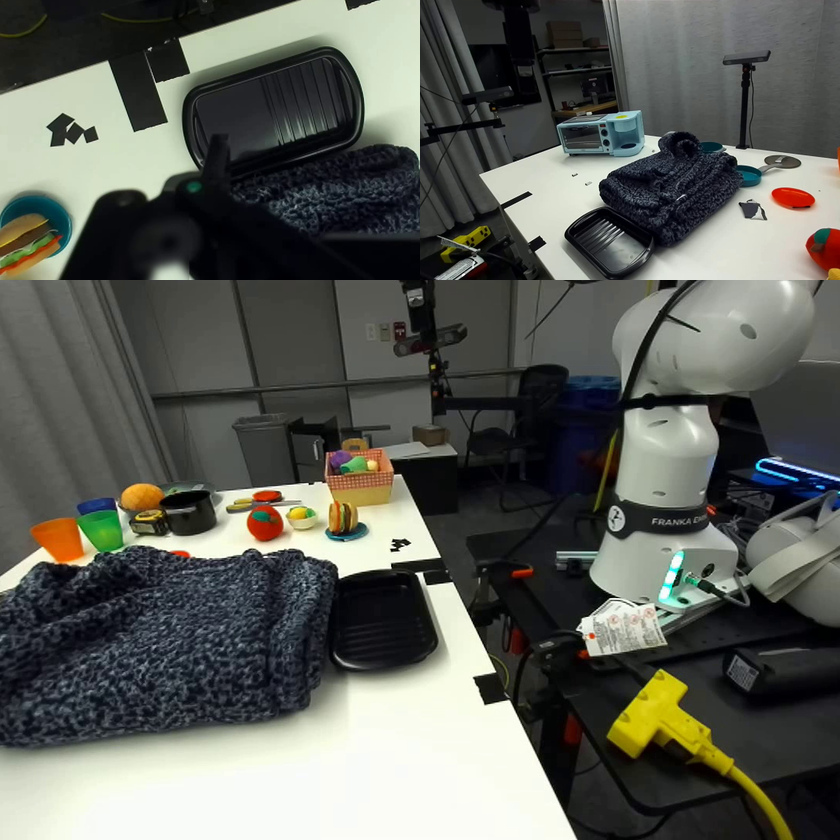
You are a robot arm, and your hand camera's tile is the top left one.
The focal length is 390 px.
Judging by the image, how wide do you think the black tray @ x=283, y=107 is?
150 mm.
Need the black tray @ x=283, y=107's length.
266 mm.
